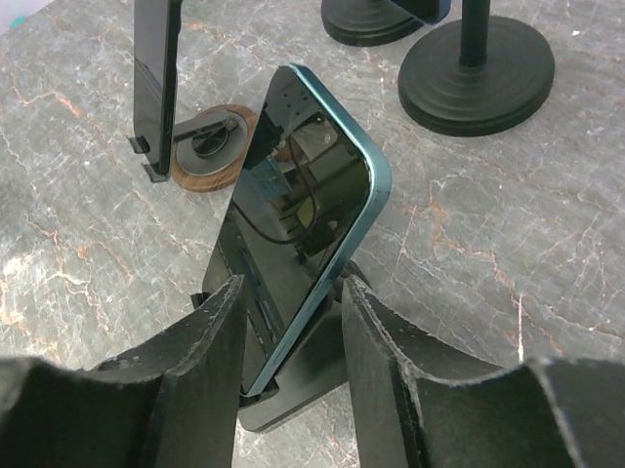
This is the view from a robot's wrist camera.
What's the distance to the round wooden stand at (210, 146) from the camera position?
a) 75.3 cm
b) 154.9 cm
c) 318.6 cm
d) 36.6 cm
d)
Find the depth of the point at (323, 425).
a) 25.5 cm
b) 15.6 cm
a)
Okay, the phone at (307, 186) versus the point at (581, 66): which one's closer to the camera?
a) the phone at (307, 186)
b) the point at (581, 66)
a)
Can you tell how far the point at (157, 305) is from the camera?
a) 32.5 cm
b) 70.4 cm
a)
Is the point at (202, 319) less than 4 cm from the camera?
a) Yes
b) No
b)
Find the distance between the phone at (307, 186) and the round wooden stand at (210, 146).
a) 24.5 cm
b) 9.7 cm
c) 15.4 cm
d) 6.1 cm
a)
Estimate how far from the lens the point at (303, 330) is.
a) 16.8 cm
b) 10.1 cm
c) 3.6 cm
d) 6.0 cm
a)
